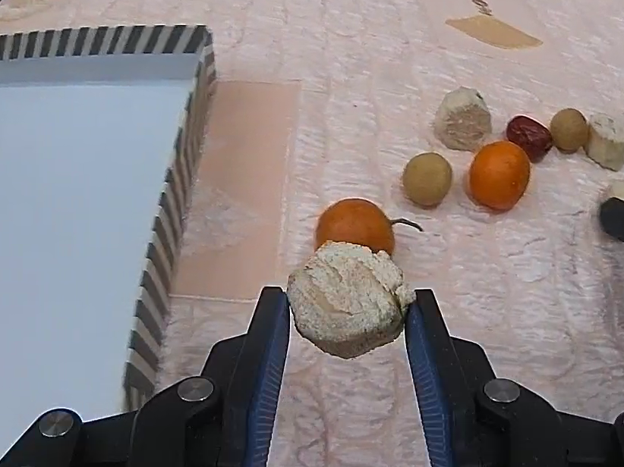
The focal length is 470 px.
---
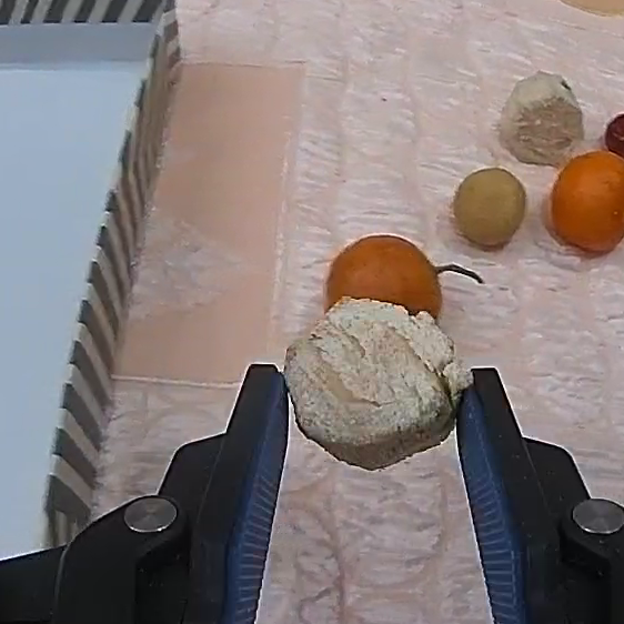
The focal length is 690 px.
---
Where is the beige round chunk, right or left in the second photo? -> right
